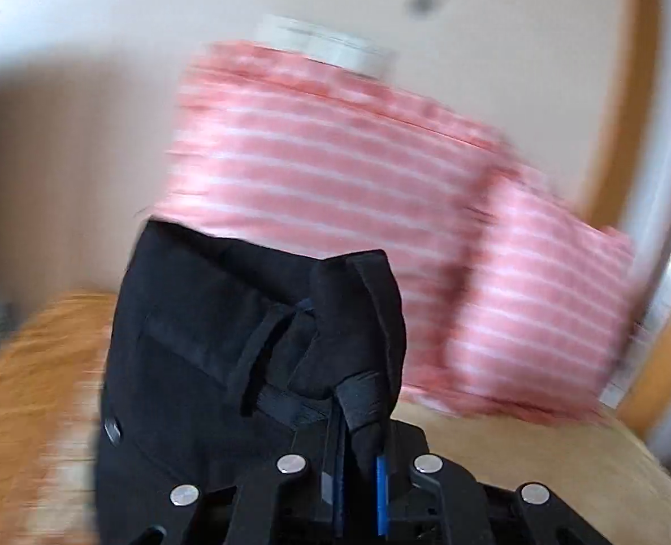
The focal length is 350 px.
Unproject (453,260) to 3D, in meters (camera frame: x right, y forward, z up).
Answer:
(0.180, 0.515, 0.020)

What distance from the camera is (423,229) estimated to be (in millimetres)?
493

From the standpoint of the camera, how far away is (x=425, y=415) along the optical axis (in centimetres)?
46.6

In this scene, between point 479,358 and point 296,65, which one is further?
point 479,358

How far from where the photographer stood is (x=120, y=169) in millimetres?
496

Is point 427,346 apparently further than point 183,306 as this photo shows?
Yes

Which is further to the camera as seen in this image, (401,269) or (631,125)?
(631,125)

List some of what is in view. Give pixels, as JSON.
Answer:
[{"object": "orange cover", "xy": [7, 423]}, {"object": "pants", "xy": [227, 349]}]

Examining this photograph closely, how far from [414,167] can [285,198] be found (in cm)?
18.9

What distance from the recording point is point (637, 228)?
2.156 ft

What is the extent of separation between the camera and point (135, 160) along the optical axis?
49.5 centimetres

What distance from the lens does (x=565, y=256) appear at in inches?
19.73

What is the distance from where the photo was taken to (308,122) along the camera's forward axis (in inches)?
17.74

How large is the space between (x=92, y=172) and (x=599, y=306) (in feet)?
3.132

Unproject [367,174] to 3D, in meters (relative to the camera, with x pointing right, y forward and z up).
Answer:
(0.042, 0.466, 0.136)

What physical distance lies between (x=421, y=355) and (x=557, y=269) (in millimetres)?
276

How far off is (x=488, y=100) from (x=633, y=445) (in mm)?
801

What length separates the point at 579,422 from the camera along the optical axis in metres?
0.543
